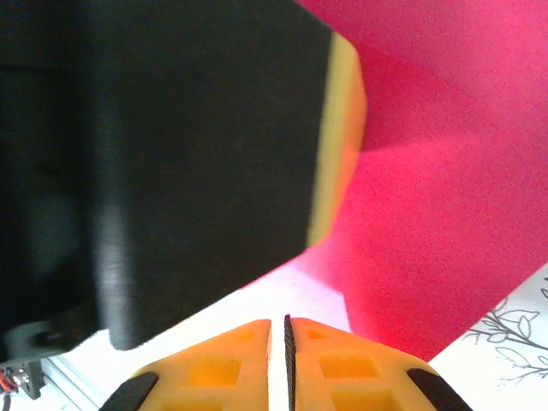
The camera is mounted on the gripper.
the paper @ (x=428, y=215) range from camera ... 8.6 centimeters
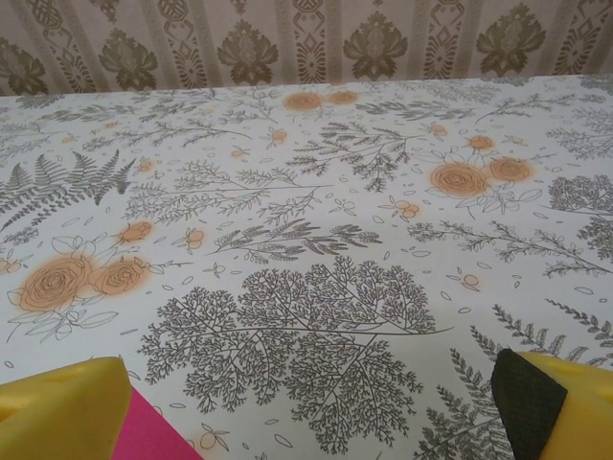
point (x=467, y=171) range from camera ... 28.2 centimeters
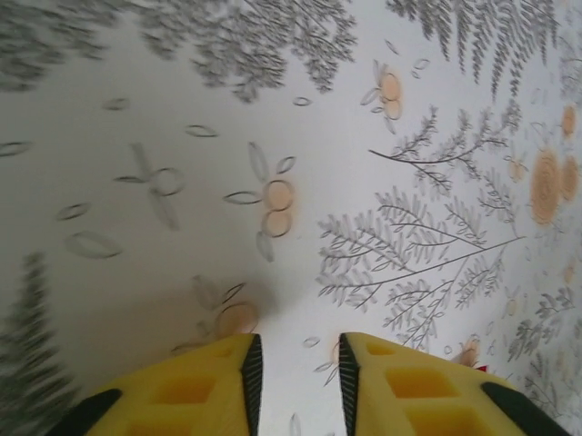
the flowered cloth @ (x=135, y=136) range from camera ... 7.9 centimeters
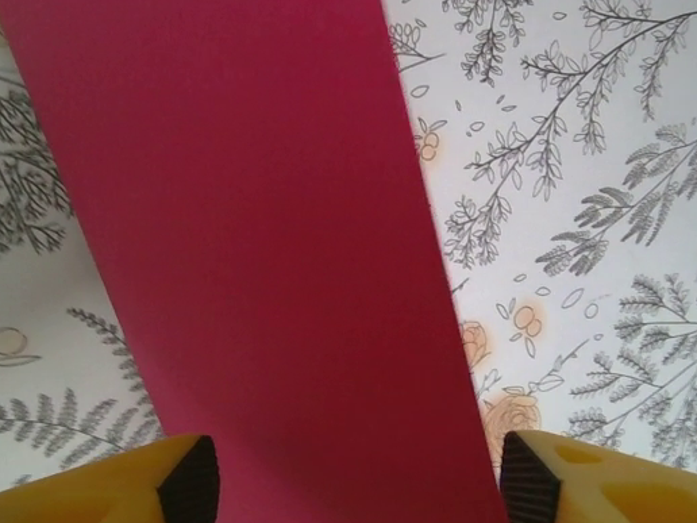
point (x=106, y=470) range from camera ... 7.5 centimeters
